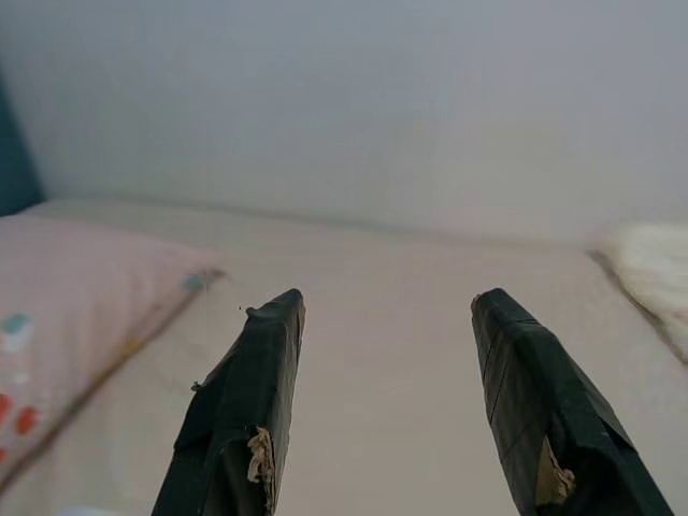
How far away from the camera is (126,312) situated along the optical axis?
21.73 inches

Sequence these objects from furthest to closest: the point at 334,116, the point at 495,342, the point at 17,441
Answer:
1. the point at 334,116
2. the point at 17,441
3. the point at 495,342

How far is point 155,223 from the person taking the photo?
2.900ft

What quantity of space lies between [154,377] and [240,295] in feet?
0.624

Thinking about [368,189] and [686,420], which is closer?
[686,420]

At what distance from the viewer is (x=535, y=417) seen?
2.70 inches

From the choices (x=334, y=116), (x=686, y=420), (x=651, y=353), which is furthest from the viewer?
(x=334, y=116)

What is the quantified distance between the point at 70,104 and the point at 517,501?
1.062 m

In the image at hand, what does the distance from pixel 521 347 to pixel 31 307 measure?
0.550m

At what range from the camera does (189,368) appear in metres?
0.569

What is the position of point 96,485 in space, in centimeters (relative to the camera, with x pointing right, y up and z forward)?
(-24.8, -23.3, 43.5)

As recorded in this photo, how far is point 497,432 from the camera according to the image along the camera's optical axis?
0.087 m

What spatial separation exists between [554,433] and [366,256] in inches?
29.19

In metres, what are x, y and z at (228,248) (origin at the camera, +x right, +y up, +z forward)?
(-0.213, 0.008, 0.807)

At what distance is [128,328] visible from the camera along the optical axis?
0.556 metres

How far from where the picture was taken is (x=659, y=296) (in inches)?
26.06

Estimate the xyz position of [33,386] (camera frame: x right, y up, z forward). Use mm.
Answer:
(-310, -133, 434)

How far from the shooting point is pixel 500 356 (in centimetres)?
8.5

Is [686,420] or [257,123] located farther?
[257,123]

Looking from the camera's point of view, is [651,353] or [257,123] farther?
[257,123]

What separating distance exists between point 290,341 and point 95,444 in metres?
0.505

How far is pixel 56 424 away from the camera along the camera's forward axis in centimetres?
46.7

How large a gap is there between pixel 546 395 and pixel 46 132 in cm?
112.4
